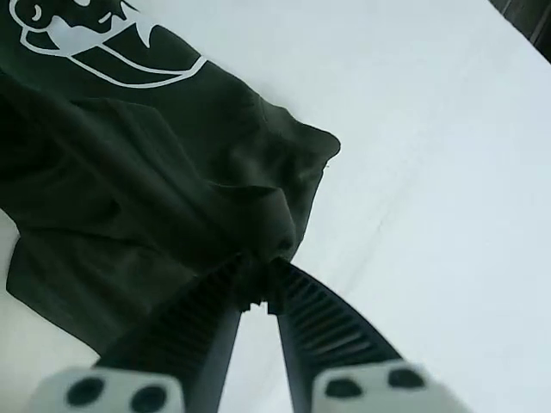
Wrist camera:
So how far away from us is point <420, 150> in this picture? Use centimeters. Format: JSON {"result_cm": 32.2}
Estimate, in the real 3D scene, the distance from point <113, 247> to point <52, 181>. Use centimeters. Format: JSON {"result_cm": 5.0}
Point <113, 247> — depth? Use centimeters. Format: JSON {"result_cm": 23.5}
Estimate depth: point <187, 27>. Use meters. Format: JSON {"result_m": 0.272}
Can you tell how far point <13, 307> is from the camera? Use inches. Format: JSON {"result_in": 9.4}
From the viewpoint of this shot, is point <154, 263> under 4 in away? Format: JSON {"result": false}
